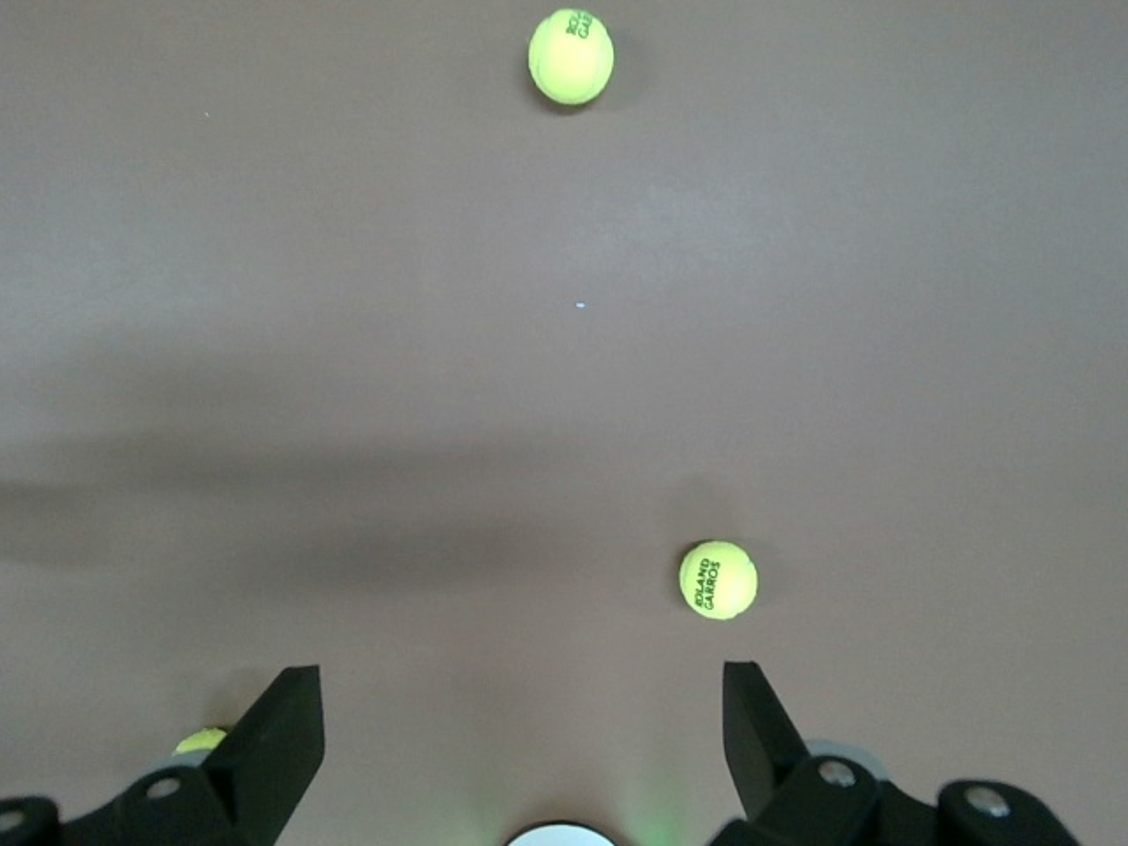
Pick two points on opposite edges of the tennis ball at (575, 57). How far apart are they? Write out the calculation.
Actual size ≈ 6.6 cm
Endpoints: (529, 57), (612, 57)
Size in pixels = 612 − 529 = 83 px
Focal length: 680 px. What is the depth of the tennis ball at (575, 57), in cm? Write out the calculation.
Distance = focal length × actual size ÷ size in pixels = 680 × 6.6 ÷ 83 = 54.1 cm
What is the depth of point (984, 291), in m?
0.61
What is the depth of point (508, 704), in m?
0.67
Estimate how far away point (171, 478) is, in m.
0.64
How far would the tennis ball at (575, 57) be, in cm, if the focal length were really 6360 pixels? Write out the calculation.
Distance = focal length × actual size ÷ size in pixels = 6360 × 6.6 ÷ 83 = 505.7 cm
